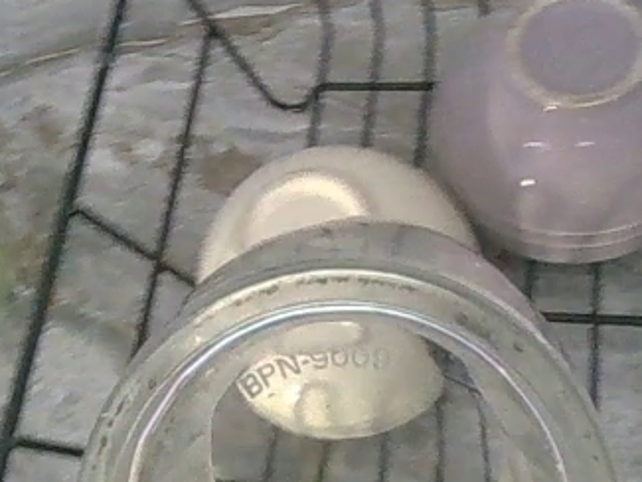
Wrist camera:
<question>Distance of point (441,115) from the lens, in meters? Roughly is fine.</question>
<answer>~0.31 m.</answer>
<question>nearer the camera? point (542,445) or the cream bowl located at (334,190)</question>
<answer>Point (542,445).</answer>
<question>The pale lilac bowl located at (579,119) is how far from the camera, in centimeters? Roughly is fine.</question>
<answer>~26 cm.</answer>
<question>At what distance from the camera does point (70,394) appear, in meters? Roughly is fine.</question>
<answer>~0.37 m.</answer>
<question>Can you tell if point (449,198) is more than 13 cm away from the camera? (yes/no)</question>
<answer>Yes.</answer>
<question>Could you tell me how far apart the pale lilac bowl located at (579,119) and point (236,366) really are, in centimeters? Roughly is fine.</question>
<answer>~21 cm.</answer>
